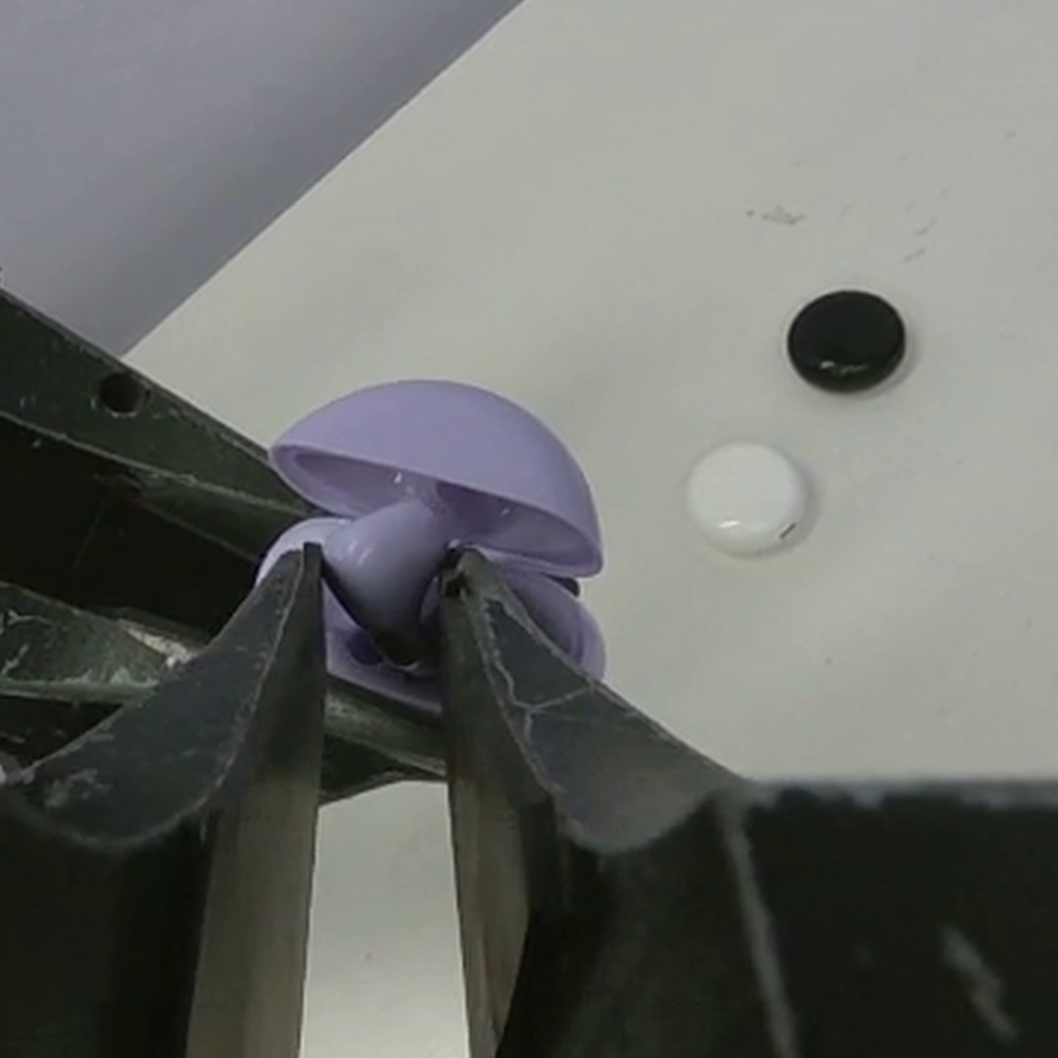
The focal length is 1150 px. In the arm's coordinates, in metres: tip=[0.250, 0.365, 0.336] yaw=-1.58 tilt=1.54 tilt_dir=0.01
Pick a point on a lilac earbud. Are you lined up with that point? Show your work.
Lilac earbud: pixel (399, 558)
Going straight down, the gripper lands at: (383, 569)
Error right in the image ≈ 0.003 m
Error up in the image ≈ 0.001 m
Image right, in the arm's axes = (cos(yaw), sin(yaw)) = (cos(-1.58), sin(-1.58)) = (-0.009, -1.000)
Image up, in the arm's axes = (-sin(yaw), cos(yaw)) = (1.000, -0.009)
Move = error right × image right + error up × image up = 0.003 × (-0.009, -1.000) + 0.001 × (1.000, -0.009) = (0.001, -0.003) m
Target = tip + move = (0.250, 0.365) + (0.001, -0.003) = (0.251, 0.362) m
Length of the move = √(0.001² + (-0.003)²) = 0.003 m
Lined up (within 0.02 m)? 0.003 < 0.02, so yes
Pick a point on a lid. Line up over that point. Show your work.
Lid: pixel (443, 470)
Going straight down, the gripper lands at: (383, 569)
Error right in the image ≈ 0.012 m
Error up in the image ≈ 0.006 m
Image right, in the arm's axes = (cos(yaw), sin(yaw)) = (cos(-1.58), sin(-1.58)) = (-0.009, -1.000)
Image up, in the arm's axes = (-sin(yaw), cos(yaw)) = (1.000, -0.009)
Move = error right × image right + error up × image up = 0.012 × (-0.009, -1.000) + 0.006 × (1.000, -0.009) = (0.006, -0.012) m
Target = tip + move = (0.250, 0.365) + (0.006, -0.012) = (0.256, 0.353) m
Length of the move = √(0.006² + (-0.012)²) = 0.013 m
Lined up before moving (within 0.02 m)? 0.013 < 0.02, so yes
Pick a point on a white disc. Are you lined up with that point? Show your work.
White disc: pixel (750, 496)
Going straight down, the gripper lands at: (383, 569)
Error right in the image ≈ 0.034 m
Error up in the image ≈ 0.191 m
Image right, in the arm's axes = (cos(yaw), sin(yaw)) = (cos(-1.58), sin(-1.58)) = (-0.009, -1.000)
Image up, in the arm's axes = (-sin(yaw), cos(yaw)) = (1.000, -0.009)
Move = error right × image right + error up × image up = 0.034 × (-0.009, -1.000) + 0.191 × (1.000, -0.009) = (0.191, -0.036) m
Target = tip + move = (0.250, 0.365) + (0.191, -0.036) = (0.441, 0.329) m
Length of the move = √(0.191² + (-0.036)²) = 0.194 m
Lined up (within 0.02 m)? 0.194 ≥ 0.02, so no
